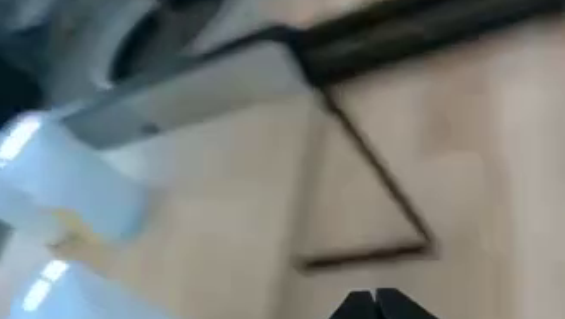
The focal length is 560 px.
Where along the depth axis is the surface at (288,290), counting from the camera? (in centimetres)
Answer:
19.2 centimetres
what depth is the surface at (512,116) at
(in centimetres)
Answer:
36.5 centimetres
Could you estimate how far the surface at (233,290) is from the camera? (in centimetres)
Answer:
19.8 centimetres
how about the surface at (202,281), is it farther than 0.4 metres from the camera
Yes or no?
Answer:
No
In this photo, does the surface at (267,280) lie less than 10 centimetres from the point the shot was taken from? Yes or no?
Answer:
No
